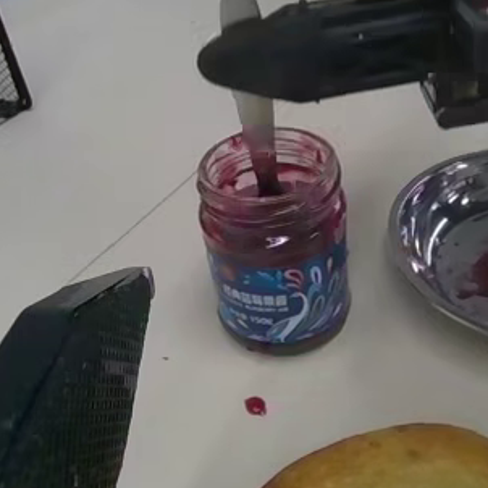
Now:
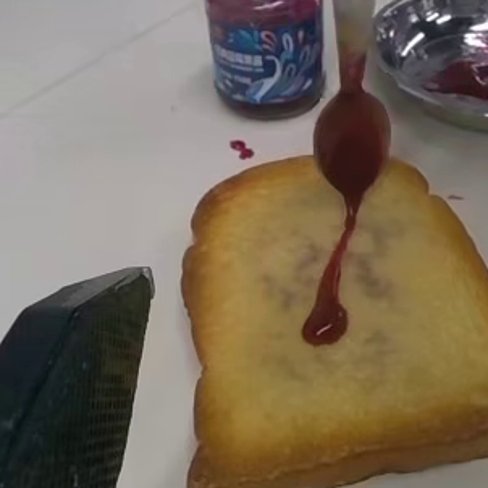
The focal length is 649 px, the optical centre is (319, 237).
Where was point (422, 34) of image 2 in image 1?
[445, 220]
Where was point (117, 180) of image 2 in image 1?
hidden
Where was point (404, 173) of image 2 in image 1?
[485, 456]
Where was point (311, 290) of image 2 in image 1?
out of view
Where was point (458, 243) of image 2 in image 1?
out of view
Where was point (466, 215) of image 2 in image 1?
out of view
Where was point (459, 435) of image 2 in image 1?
out of view
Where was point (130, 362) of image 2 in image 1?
on the gripper
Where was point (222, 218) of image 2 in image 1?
out of view
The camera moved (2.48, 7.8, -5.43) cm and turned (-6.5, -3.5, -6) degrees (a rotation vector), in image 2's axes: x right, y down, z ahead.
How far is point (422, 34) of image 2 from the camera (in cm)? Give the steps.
Match in image 1: (445, 220)
Lens distortion: small
Without the rotation = (445, 220) rotated by (6.5, 3.5, 6) degrees = (493, 161)
Disparity in y = 161 - 34 = 127 px
Pixels from centre = 161 - 237 = -76 px
Depth = (focal length * move down - pixels from centre * move ahead) / disparity = (649 * 7.8 - (-76) * (-5.43)) / 127 = (5062.2 - 412.68) / 127 = 4649.52 / 127 = 36.6 cm
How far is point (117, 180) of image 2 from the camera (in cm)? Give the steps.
Match in image 1: hidden, so can't triangulate
Depth by eye ~ 29.3 cm
